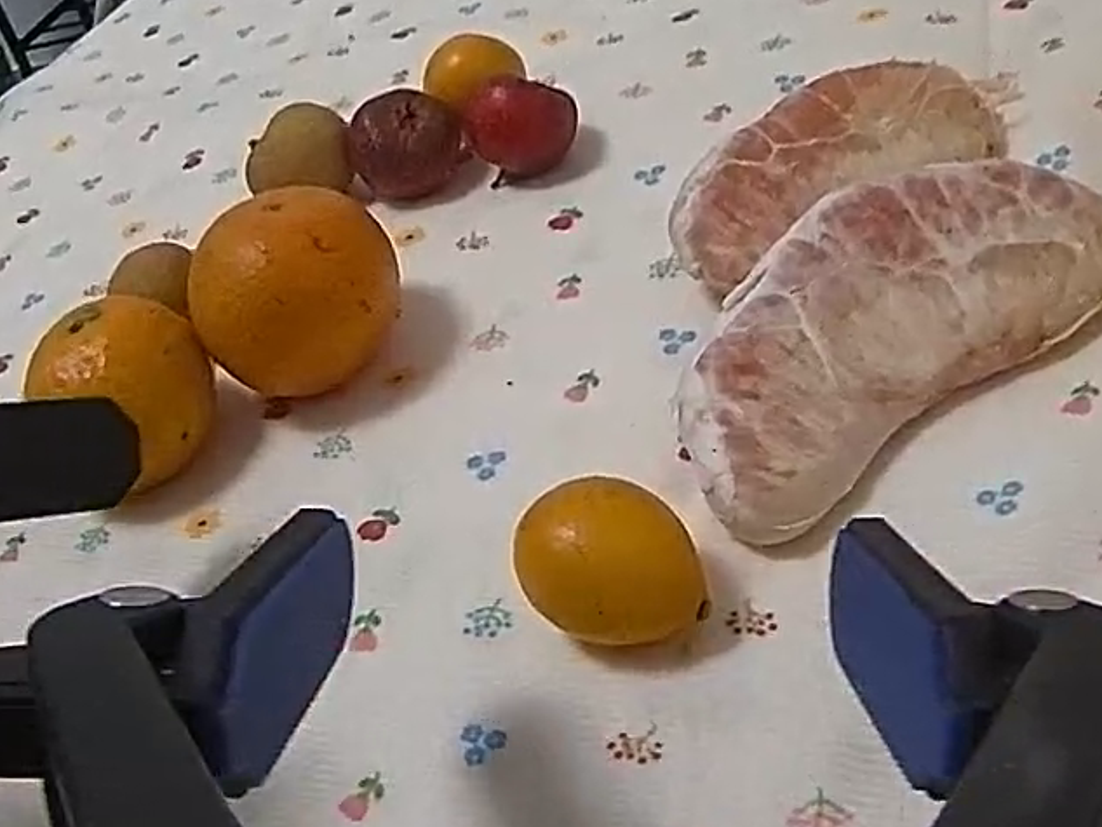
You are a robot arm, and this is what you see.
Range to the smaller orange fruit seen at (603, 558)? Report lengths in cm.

17.7 centimetres

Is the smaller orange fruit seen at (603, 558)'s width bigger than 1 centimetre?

yep

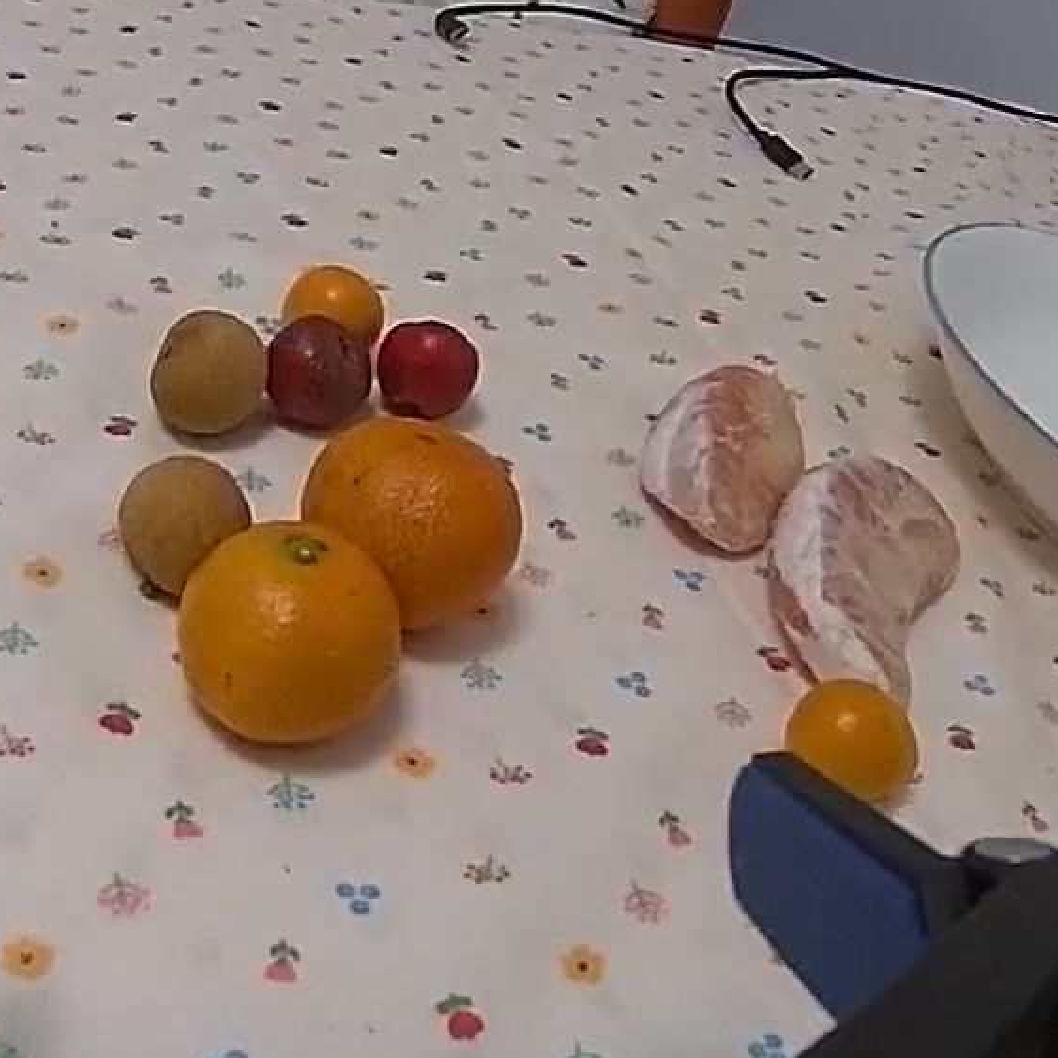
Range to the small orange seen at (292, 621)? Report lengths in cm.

23.3 centimetres

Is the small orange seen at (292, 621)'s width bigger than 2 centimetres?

yep

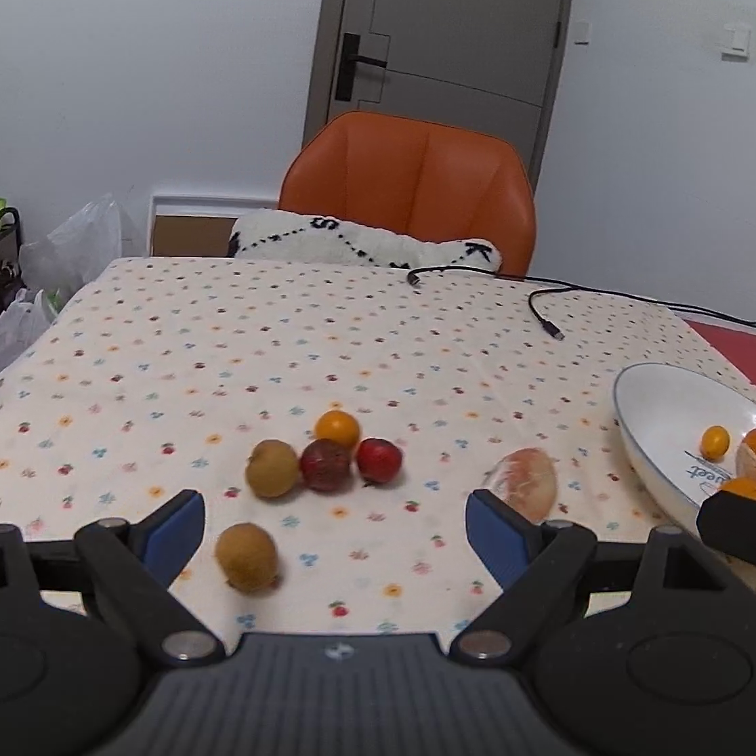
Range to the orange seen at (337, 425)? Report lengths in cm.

26.4 centimetres

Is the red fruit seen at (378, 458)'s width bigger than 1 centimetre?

yep

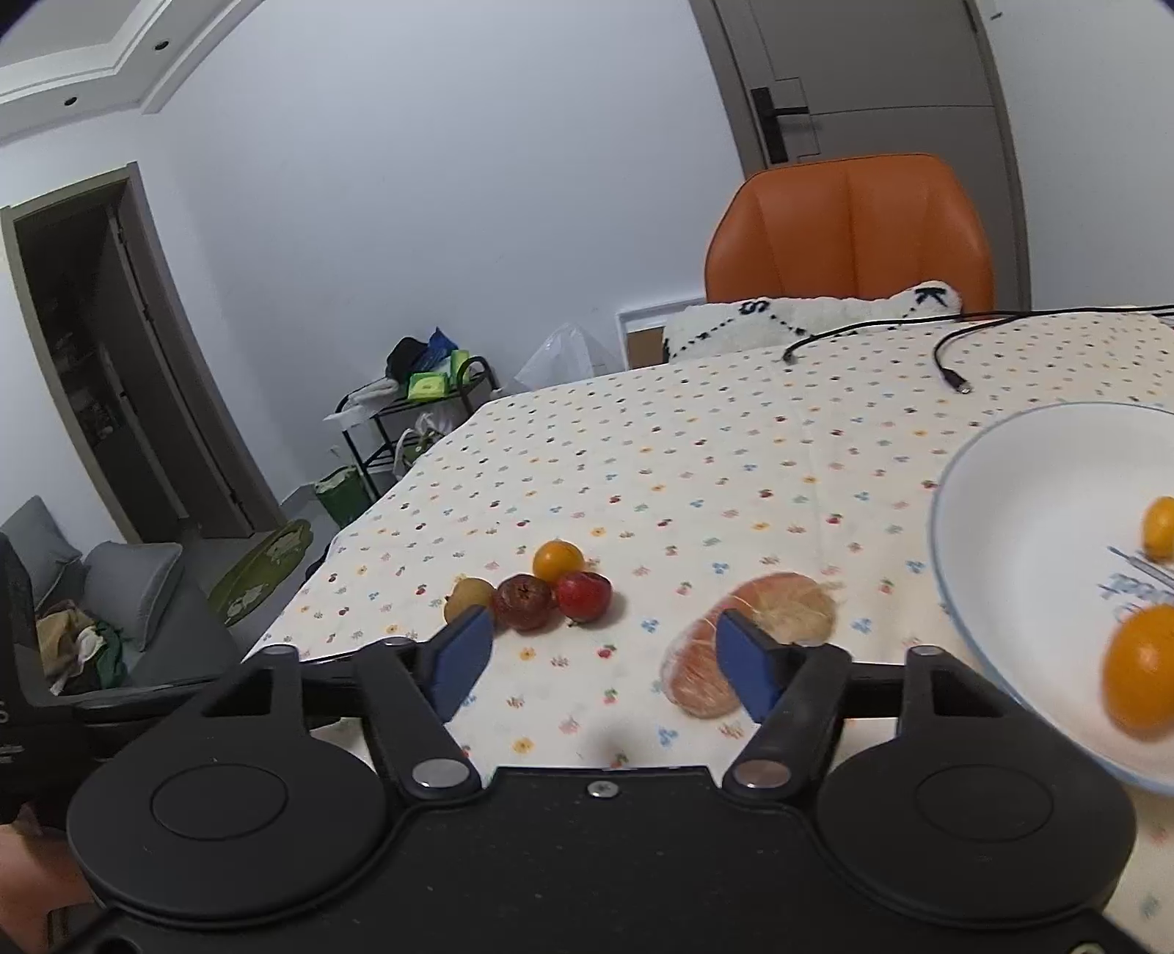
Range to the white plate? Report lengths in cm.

18.7 centimetres

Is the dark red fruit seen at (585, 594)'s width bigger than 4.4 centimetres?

nope

